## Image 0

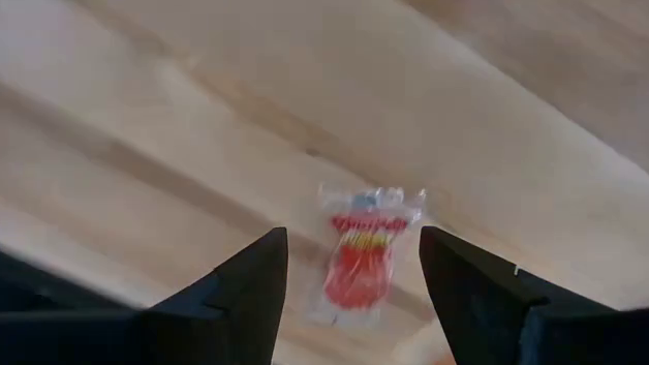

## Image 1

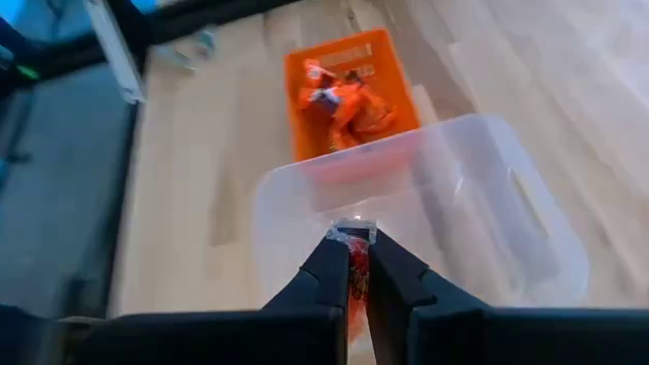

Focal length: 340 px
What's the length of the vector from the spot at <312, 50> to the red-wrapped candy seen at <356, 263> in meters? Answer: I get 0.314 m.
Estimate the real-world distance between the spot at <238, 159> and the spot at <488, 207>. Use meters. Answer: Best guess: 0.261 m.
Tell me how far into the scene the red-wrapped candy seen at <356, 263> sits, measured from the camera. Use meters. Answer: The red-wrapped candy seen at <356, 263> sits about 0.086 m away.
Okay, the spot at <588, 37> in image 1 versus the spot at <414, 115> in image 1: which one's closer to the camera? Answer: The spot at <414, 115> in image 1 sits closer.
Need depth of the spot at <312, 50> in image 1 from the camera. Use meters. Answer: 0.355 m.
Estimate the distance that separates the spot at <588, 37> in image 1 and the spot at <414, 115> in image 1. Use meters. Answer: approx 0.240 m
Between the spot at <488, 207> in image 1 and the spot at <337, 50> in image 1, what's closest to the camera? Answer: The nearer one is the spot at <488, 207> in image 1.
